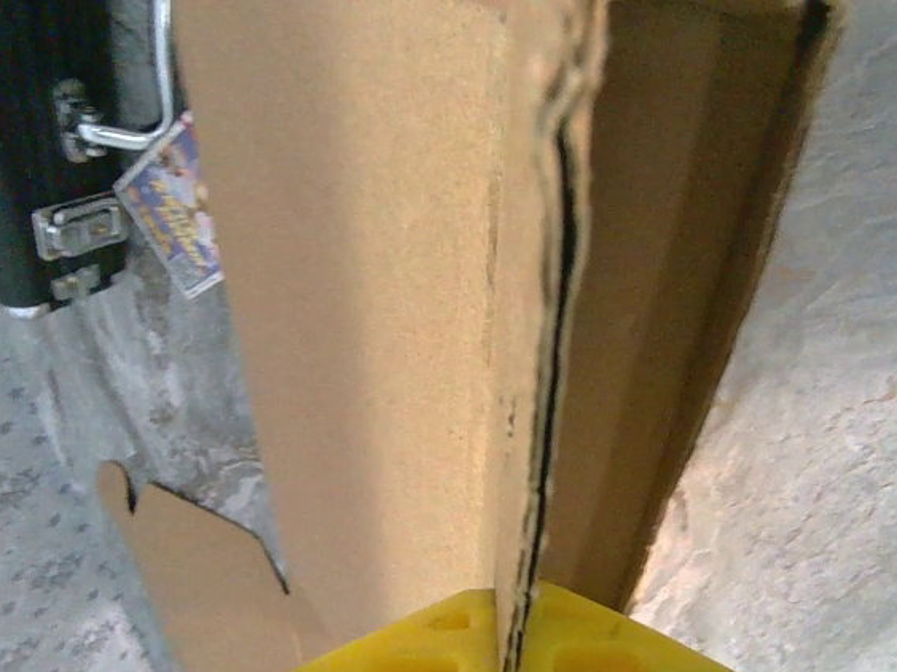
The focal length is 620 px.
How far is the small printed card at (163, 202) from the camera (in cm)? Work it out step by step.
Actual span ≈ 6.7 cm
Edges: (152, 146), (181, 290)
Apparent span = √((181 - 152)² + (290 - 146)²) = 147 px
Depth = focal length · actual span / apparent span = 620 · 6.7 / 147 = 28.3 cm
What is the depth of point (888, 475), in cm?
20.1
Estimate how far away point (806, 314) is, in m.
0.19
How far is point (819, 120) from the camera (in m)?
0.16
